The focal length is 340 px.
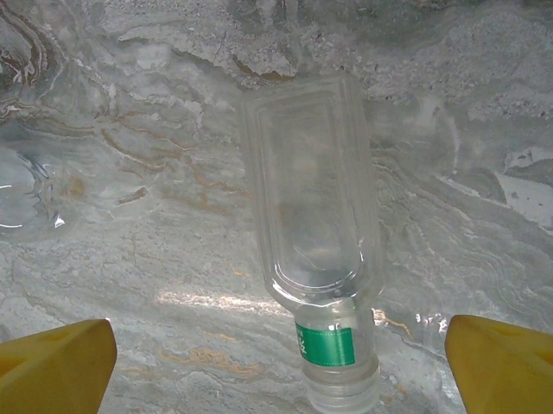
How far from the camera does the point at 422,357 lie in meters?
0.20

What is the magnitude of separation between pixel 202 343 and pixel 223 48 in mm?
193

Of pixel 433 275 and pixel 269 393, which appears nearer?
pixel 433 275

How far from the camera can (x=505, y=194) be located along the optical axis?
0.582ft

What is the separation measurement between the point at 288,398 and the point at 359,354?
3.46 inches

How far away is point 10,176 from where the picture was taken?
0.823 ft

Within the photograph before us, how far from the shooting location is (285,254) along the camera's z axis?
209 millimetres

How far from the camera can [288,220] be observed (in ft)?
0.68

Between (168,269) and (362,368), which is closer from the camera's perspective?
(362,368)

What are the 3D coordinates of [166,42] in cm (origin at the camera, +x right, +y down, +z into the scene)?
(-7.0, -10.4, 21.0)

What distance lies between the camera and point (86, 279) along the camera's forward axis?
247 millimetres

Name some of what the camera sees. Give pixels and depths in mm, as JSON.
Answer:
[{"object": "green-banded bottle", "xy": [311, 216], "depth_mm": 203}, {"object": "worktop", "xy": [130, 172], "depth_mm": 228}]

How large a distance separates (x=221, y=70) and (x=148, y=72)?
0.05m

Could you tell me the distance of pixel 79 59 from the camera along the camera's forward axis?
22.6 centimetres

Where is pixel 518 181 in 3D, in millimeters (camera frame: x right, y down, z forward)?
(126, -14, 175)

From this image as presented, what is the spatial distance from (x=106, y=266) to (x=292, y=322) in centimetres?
13.8

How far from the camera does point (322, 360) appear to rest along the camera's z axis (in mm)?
161

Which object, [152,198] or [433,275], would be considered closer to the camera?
[433,275]
